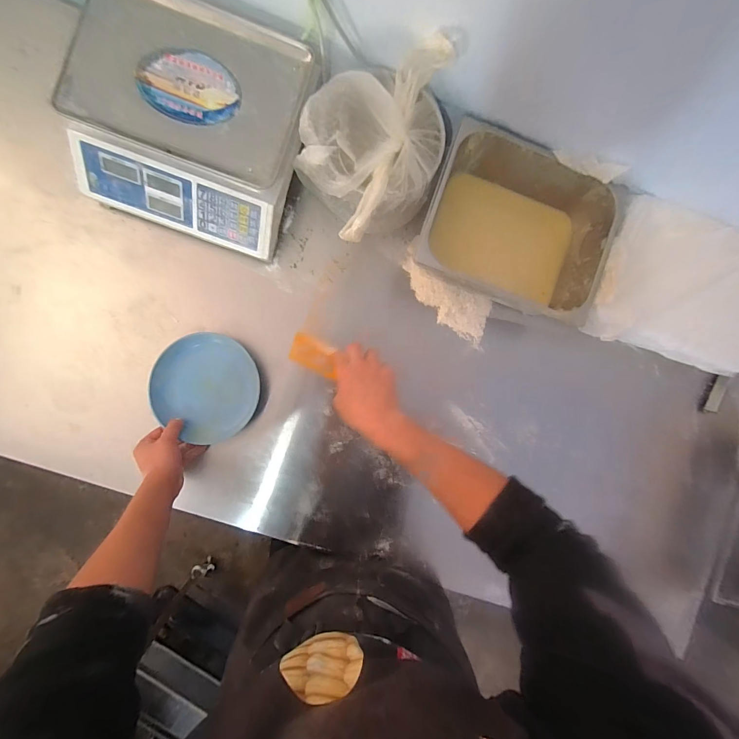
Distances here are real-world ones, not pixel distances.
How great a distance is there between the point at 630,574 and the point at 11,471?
216.9 centimetres

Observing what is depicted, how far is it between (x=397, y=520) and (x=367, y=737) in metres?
0.475

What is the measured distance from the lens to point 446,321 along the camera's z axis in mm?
672

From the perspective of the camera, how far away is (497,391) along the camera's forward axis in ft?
2.233

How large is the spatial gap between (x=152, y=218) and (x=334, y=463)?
1.807 ft

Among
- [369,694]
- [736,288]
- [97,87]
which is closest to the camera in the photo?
[369,694]

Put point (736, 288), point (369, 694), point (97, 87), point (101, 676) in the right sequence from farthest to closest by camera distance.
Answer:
point (736, 288) > point (97, 87) > point (101, 676) > point (369, 694)

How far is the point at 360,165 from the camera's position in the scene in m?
0.521

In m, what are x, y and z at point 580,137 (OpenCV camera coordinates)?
(0.338, -0.372, 0.555)

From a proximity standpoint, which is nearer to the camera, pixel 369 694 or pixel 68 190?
pixel 369 694

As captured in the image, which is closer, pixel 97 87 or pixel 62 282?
pixel 97 87

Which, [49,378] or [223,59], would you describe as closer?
[223,59]

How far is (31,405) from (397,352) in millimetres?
712

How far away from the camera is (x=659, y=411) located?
2.458ft

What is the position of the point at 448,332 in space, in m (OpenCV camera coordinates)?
(0.156, -0.072, 0.674)

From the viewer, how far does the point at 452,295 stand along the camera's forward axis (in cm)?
66.2

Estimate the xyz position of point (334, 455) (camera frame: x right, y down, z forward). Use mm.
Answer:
(-68, 169, 652)

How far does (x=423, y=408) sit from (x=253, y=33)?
2.225 ft

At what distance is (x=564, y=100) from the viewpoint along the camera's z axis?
537mm

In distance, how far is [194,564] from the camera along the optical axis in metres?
1.376

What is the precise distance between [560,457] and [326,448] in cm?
50.0

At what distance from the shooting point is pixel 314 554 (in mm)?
726

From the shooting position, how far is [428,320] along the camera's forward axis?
0.673 meters
